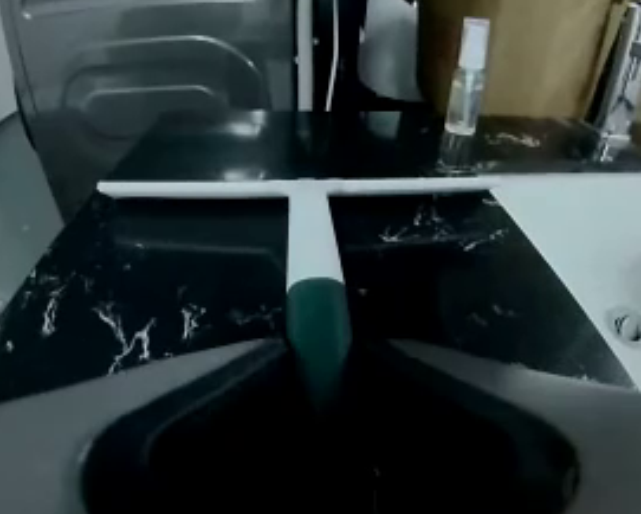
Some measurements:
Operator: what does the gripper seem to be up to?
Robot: it looks like it's wiping down the counter by the sink with a squeegee.
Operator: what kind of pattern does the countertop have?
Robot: white marble-like veins on black
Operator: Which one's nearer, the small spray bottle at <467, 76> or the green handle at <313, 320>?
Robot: green handle
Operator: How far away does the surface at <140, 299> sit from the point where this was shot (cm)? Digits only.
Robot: 16.0
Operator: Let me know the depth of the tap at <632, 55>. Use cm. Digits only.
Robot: 25.4
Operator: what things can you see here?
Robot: squeegee, clear bottle, sink, tap, countertop, gripper
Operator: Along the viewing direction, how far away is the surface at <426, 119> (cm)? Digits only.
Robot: 33.4
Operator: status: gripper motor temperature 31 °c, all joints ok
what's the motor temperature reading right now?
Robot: 31 °c
